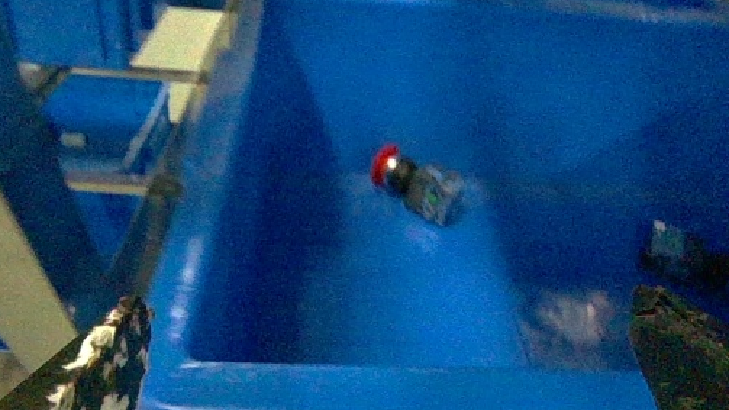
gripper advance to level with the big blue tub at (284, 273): 26.3 cm
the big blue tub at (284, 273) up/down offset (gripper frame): 20.8 cm down
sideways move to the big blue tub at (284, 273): 5.2 cm left
